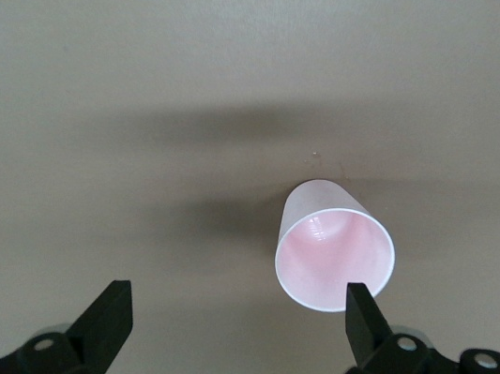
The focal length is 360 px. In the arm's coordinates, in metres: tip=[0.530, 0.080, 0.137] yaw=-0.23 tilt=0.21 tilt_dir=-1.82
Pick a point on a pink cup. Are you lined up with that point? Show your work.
Pink cup: pixel (332, 245)
Spot straight below the gripper: (251, 179)
Error right in the picture ≈ 0.066 m
Error up in the picture ≈ -0.052 m
Picture right, in the arm's axes = (cos(yaw), sin(yaw)) = (cos(-0.23), sin(-0.23)) = (0.974, -0.228)
Picture up, in the arm's axes = (-sin(yaw), cos(yaw)) = (0.228, 0.974)
Move = error right × picture right + error up × picture up = 0.066 × (0.974, -0.228) + (-0.052) × (0.228, 0.974) = (0.052, -0.066) m
Goal = tip + move = (0.530, 0.080) + (0.052, -0.066) = (0.582, 0.014) m
Length of the move = √(0.052² + (-0.066)²) = 0.084 m
Lined up (within 0.02 m)? 0.084 ≥ 0.02, so no
